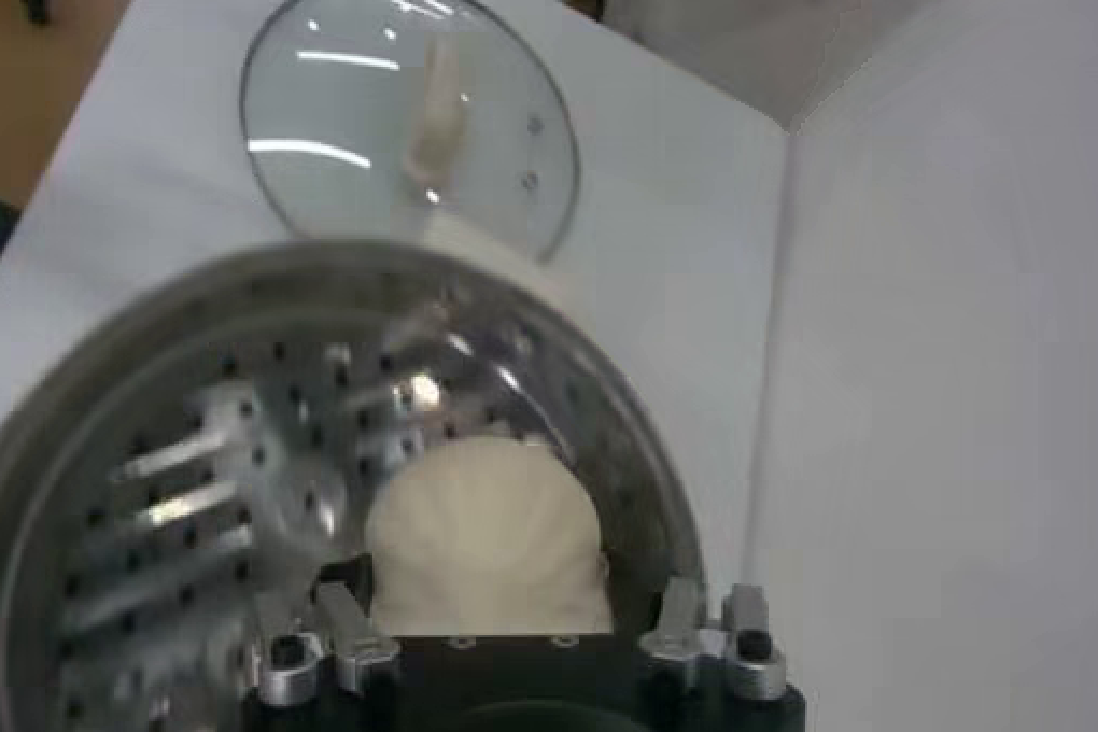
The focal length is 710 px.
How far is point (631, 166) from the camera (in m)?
0.654
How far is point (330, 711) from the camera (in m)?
0.143
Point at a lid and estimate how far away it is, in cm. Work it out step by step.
Pixel: (403, 113)
Opposite edges: (242, 104), (572, 135)
Size in the image = sqrt((572 - 242)**2 + (135 - 104)**2) = 331 px
Physical size ~ 28.5 cm
Distance = focal length * physical size / size in the image = 710 * 28.5 / 331 = 61.1 cm
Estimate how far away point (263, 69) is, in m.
0.552
